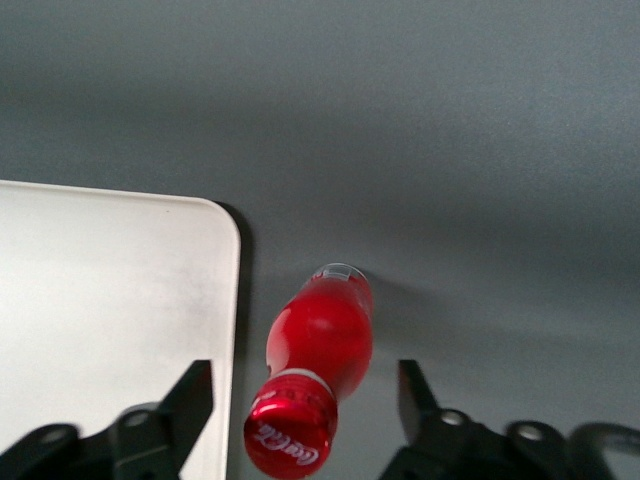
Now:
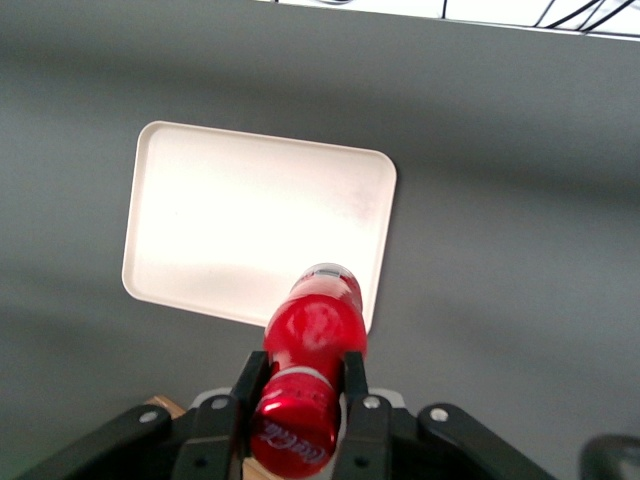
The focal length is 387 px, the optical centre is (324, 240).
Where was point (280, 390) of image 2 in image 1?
moved
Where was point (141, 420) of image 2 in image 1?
on the gripper
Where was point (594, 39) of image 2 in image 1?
out of view
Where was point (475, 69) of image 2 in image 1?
[364, 40]
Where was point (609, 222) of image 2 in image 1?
[614, 296]
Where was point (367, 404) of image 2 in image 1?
on the gripper
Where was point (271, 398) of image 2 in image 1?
moved
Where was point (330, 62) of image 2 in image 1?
[116, 45]
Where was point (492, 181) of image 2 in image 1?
[410, 236]
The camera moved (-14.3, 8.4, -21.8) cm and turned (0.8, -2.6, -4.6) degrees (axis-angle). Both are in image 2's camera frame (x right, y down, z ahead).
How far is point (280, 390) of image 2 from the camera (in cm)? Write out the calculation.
In image 1: it moved, so can't triangulate
Estimated depth ≈ 11.6 cm
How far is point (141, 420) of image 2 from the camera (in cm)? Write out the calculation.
In image 1: it moves with the camera, so can't triangulate
Estimated depth ≈ 10.1 cm
